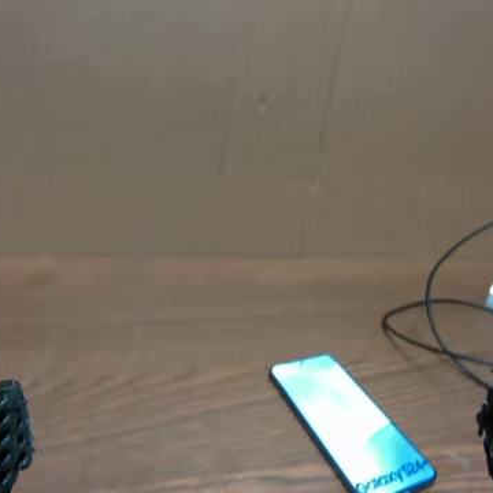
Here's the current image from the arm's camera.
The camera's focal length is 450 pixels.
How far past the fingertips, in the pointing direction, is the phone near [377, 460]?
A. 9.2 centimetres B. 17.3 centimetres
B. 17.3 centimetres
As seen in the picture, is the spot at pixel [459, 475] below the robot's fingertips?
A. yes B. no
A. yes
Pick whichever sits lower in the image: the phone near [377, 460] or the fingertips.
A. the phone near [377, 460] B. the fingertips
A. the phone near [377, 460]
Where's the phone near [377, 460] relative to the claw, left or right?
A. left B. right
B. right
